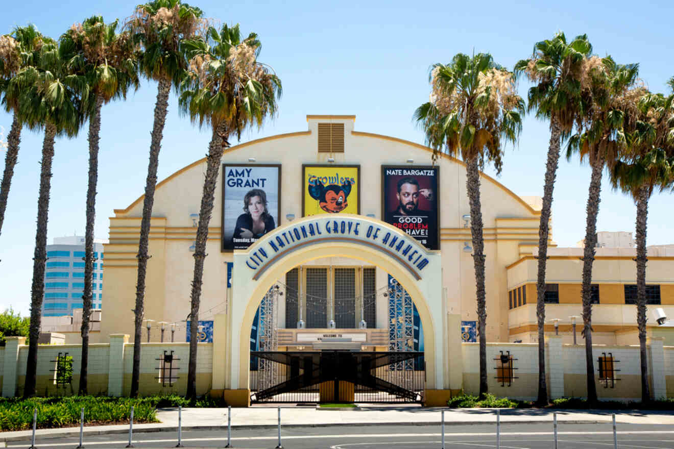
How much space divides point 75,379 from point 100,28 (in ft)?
47.9

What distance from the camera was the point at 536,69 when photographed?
3059 cm

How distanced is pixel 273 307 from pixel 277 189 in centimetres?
786

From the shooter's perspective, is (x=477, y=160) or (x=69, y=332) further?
(x=69, y=332)

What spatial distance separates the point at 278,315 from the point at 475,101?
20.9 meters

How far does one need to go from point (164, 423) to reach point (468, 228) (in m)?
27.6

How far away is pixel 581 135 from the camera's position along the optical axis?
31891 mm

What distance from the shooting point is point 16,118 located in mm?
30938

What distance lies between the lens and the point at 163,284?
45906 millimetres

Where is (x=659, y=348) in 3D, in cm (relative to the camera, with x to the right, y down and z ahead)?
(1355, 519, 3134)

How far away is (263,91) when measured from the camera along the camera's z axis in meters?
31.2

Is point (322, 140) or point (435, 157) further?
point (322, 140)

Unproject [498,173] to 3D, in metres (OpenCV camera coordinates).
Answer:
(6.69, -2.11, 31.02)

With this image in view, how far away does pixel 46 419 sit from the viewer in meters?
21.5

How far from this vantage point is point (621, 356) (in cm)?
3159

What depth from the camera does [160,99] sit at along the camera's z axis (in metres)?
31.4

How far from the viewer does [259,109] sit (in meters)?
30.2

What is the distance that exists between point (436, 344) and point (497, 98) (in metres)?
10.2

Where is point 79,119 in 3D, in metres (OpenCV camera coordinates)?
(-11.03, -4.49, 31.98)

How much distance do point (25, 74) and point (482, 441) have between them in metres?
22.7

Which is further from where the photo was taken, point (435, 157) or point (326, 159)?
point (326, 159)
